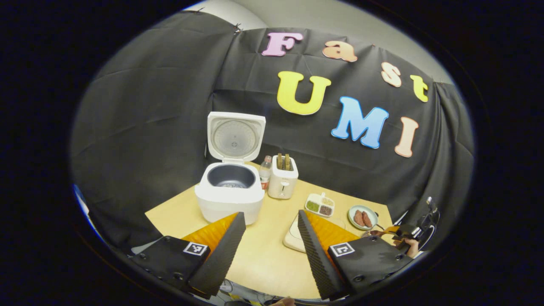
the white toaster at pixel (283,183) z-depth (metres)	0.663
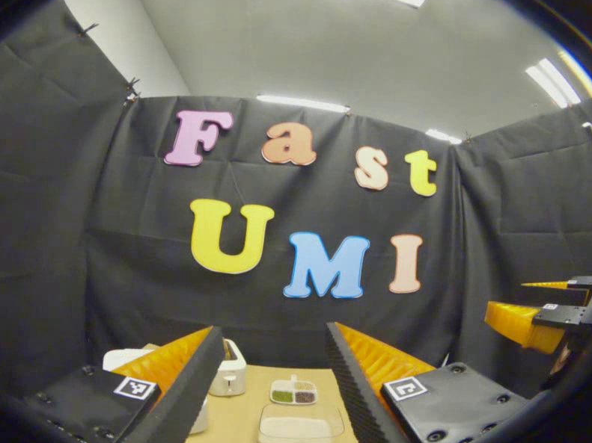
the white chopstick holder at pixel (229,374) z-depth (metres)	0.596
